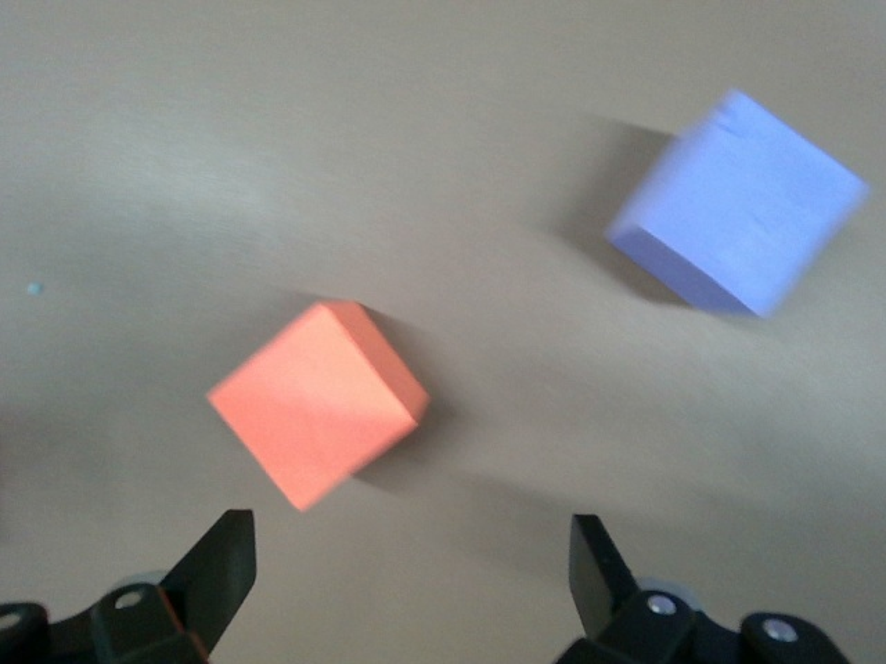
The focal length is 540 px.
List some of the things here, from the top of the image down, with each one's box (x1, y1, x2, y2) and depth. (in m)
- blue cube: [606, 91, 867, 317], 0.192 m
- orange cube: [208, 302, 429, 510], 0.210 m

